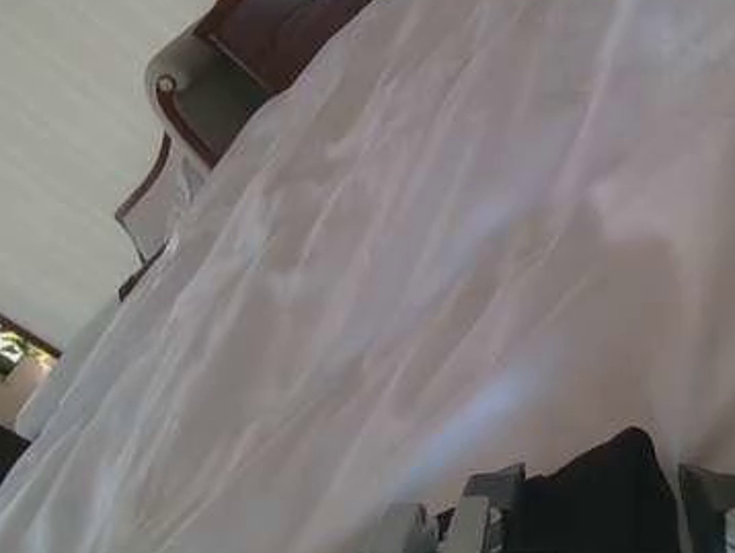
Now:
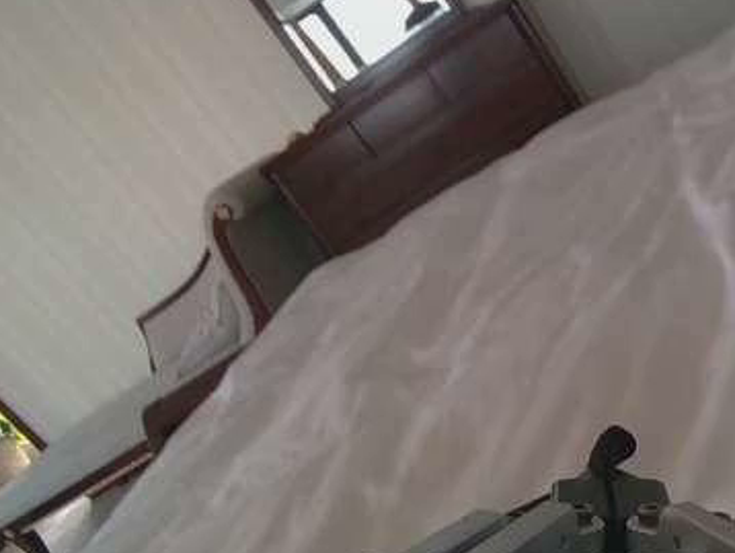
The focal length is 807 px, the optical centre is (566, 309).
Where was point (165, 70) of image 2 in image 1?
out of view
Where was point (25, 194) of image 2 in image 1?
out of view
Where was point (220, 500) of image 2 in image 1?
[159, 338]
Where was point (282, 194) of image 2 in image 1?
[225, 55]
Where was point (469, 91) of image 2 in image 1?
out of view
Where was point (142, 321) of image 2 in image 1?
[120, 216]
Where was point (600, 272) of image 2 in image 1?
[500, 14]
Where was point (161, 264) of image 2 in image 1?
[124, 154]
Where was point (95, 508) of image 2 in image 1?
hidden
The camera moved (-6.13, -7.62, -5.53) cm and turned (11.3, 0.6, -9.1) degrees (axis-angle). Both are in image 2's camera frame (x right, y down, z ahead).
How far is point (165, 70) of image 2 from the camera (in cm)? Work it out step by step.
Match in image 1: out of view, so can't triangulate
Depth ≈ 331.3 cm
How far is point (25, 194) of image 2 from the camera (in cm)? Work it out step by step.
Match in image 1: out of view, so can't triangulate
Depth ≈ 352.1 cm
